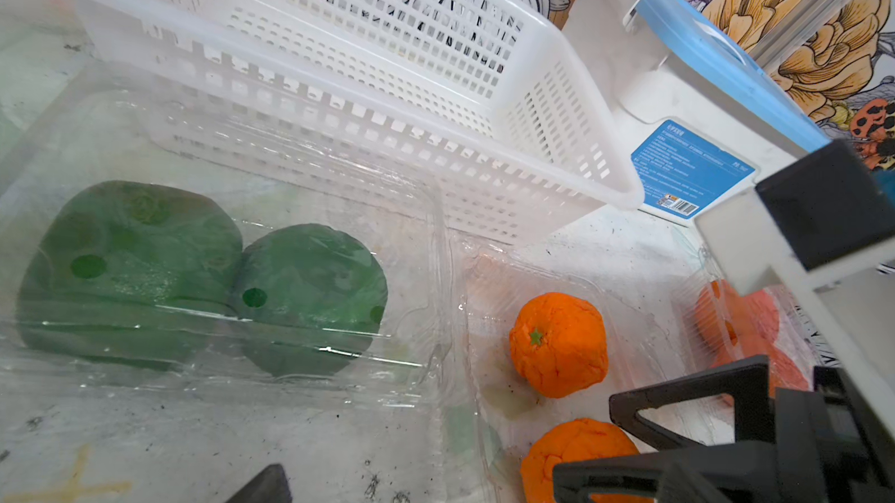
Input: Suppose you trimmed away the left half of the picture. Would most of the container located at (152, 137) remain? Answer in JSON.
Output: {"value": "no"}
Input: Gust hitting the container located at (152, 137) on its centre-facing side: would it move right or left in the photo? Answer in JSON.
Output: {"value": "left"}
